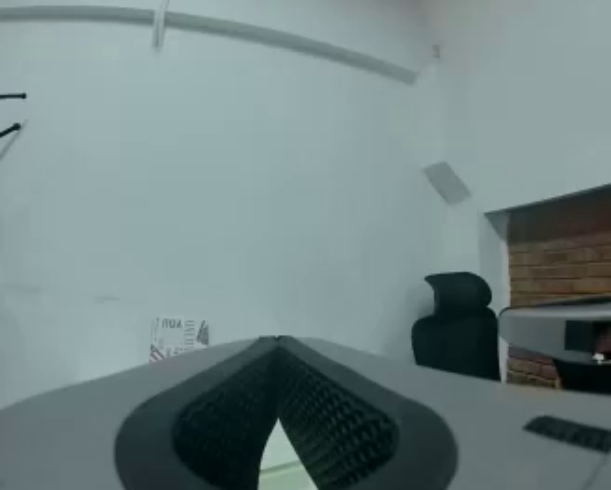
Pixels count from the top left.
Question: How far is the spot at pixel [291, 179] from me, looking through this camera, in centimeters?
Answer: 103

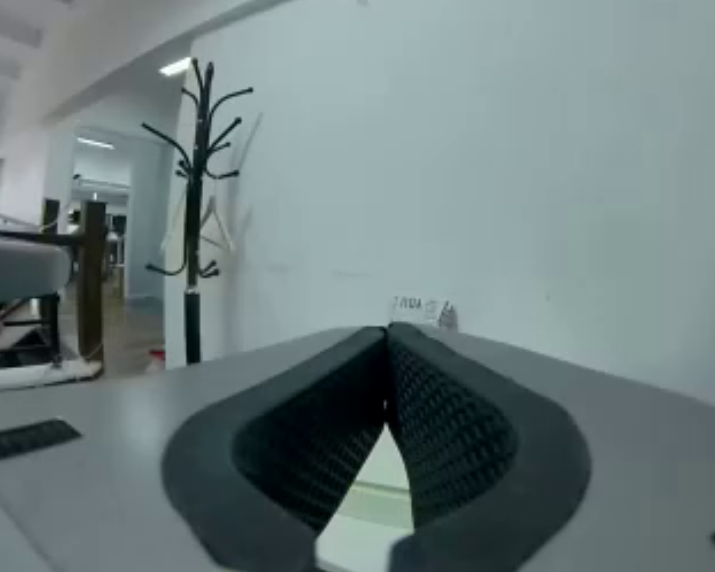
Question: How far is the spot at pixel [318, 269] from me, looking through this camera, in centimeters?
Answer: 115

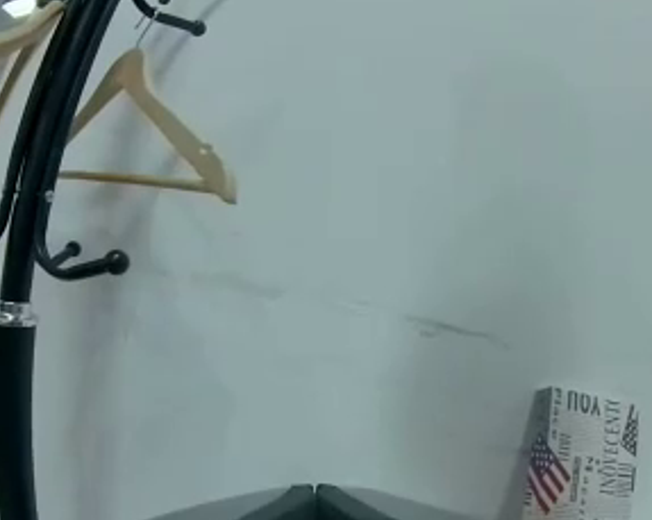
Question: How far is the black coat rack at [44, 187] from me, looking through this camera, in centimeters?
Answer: 27

